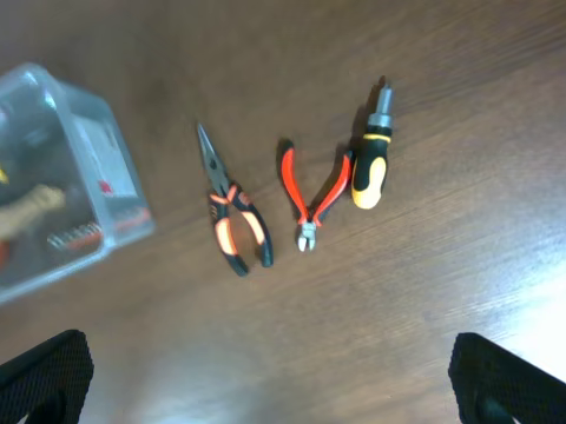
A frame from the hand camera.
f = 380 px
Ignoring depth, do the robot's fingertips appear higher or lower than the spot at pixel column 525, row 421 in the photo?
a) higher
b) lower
a
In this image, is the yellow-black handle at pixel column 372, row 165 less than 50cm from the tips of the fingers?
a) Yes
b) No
a
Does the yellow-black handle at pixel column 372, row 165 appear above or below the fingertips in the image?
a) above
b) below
a
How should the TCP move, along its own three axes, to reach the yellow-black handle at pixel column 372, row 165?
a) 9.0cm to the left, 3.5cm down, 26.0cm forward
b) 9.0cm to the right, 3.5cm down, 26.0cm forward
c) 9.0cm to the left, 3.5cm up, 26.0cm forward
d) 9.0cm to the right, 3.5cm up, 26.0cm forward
b
